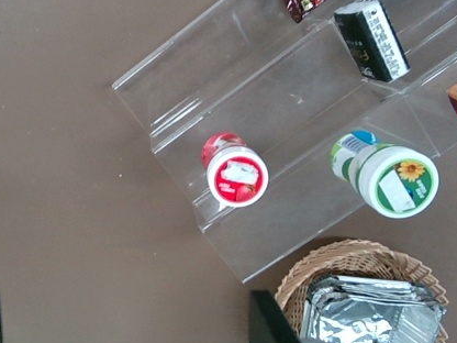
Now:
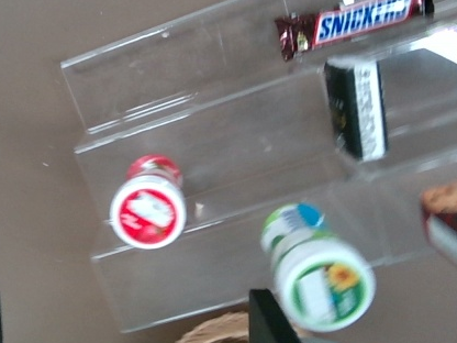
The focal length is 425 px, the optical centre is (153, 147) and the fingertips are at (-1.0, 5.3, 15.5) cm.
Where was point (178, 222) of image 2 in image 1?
[264, 176]
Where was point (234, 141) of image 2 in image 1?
[279, 101]
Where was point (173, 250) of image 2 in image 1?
[265, 200]
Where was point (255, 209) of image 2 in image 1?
[316, 149]
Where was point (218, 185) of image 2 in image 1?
[275, 142]
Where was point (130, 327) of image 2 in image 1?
[247, 275]
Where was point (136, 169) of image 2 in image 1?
[210, 149]
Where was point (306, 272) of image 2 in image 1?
[383, 175]
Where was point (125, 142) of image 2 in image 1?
[192, 131]
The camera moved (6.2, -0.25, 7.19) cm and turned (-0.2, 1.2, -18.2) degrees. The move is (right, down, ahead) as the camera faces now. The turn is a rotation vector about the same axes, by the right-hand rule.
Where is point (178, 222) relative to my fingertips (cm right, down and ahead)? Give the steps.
Match in image 1: (264, 176)
Lens distortion: small
Without the rotation = (264, 176) rotated by (0.2, -1.2, 18.2) degrees = (240, 206)
Disparity in x = 240 - 178 = 62 px
Pixels from centre = 240 - 153 = 87 px
Depth = (focal length * move right - pixels from centre * move ahead) / disparity = (425 * 6.2 - 87 * 7.19) / 62 = (2635 - 625.53) / 62 = 2009.47 / 62 = 32.4 cm
Right of the camera = (x - centre x) * depth / focal length = (178 - 153) * 32.4 / 425 = 1.9 cm
Down from the camera = (y - centre y) * depth / focal length = (222 - 147) * 32.4 / 425 = 5.7 cm
Offset = (right, down, depth) - fingertips = (1.9, 5.7, 32.4) - (-1.0, 5.3, 15.5) = (2.9, 0.4, 16.9) cm
Is that point where the fingertips would close? no
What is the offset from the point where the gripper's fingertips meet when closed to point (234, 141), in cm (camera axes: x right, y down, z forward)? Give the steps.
Match in image 1: (279, 101)
Lens distortion: small
Without the rotation = (279, 101) rotated by (0.2, -1.2, 18.2) degrees = (278, 140)
Disparity in x = 278 - 234 = 44 px
Pixels from centre = 278 - 153 = 125 px
Depth = (focal length * move right - pixels from centre * move ahead) / disparity = (425 * 6.2 - 125 * 7.19) / 44 = (2635 - 898.75) / 44 = 1736.25 / 44 = 39.5 cm
Right of the camera = (x - centre x) * depth / focal length = (234 - 153) * 39.5 / 425 = 7.5 cm
Down from the camera = (y - centre y) * depth / focal length = (141 - 147) * 39.5 / 425 = -0.6 cm
Offset = (right, down, depth) - fingertips = (7.5, -0.6, 39.5) - (-1.0, 5.3, 15.5) = (8.5, -5.9, 24.0) cm
Is that point where the fingertips would close? no
